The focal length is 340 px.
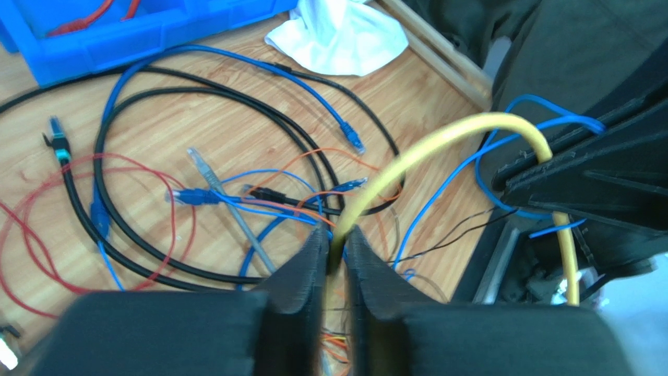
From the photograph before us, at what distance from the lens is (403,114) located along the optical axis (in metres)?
0.487

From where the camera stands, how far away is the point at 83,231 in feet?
0.886

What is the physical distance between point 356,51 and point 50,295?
420mm

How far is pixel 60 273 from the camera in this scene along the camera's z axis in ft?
0.828

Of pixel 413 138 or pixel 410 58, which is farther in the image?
pixel 410 58

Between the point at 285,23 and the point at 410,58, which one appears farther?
the point at 410,58

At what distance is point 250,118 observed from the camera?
1.245 ft

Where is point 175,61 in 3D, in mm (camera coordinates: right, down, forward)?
(-181, -143, 371)

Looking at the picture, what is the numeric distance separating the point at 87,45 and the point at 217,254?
0.685 ft

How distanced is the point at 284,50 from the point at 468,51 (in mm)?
298

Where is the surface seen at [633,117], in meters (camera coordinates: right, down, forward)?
(0.137, -0.034, 0.156)

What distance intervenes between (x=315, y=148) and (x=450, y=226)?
0.645 ft

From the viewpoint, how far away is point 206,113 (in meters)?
0.361

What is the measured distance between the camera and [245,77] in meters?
0.402

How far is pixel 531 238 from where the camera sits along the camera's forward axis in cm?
44.8

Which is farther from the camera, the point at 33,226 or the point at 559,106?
the point at 559,106

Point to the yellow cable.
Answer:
(439, 134)

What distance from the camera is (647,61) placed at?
16.1 centimetres
